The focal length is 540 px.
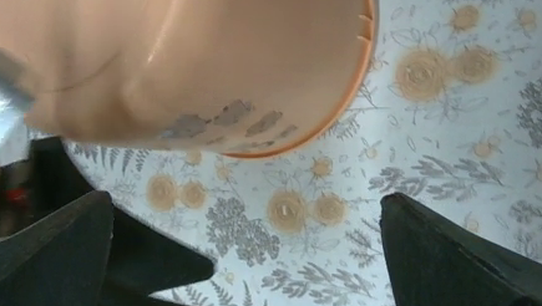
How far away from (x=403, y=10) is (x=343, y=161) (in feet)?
0.456

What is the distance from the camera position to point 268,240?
0.517 metres

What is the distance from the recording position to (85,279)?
12.5 centimetres

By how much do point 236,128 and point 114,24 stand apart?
11.9 centimetres

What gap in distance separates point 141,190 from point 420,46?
32.5 centimetres

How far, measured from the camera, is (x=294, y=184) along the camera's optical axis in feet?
1.652

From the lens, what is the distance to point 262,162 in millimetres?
518

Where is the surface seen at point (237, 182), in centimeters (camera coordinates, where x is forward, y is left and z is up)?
(53.1, 3.4, -2.9)

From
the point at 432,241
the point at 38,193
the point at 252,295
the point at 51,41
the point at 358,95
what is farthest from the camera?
the point at 252,295

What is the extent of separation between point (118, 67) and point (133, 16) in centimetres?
2.8

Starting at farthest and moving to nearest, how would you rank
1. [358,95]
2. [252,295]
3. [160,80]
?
[252,295] → [358,95] → [160,80]

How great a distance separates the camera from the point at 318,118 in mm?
460

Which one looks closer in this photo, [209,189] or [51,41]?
[51,41]

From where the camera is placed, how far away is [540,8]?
412 millimetres

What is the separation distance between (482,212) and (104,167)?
0.400 m

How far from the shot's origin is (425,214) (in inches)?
4.87

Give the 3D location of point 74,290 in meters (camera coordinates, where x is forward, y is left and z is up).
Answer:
(0.117, 0.043, -0.030)

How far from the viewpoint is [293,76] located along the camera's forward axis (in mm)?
373

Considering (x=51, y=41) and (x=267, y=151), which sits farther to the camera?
(x=267, y=151)

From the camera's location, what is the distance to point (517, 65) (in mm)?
420

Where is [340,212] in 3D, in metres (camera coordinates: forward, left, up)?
(0.484, -0.061, -0.052)

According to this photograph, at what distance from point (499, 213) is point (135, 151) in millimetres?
368

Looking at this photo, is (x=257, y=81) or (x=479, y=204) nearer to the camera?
(x=257, y=81)
